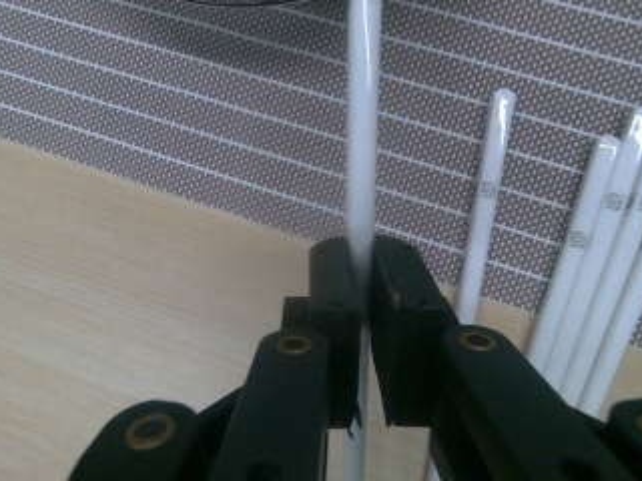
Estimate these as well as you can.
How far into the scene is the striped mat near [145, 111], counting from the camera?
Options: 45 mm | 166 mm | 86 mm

166 mm

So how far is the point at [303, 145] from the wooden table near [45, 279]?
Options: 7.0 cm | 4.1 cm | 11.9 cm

11.9 cm

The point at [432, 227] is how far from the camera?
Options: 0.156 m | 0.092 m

0.156 m

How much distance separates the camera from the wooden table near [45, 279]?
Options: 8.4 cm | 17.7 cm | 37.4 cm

17.7 cm

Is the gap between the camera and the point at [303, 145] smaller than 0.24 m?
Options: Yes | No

Yes

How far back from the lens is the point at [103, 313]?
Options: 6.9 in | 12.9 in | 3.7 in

6.9 in

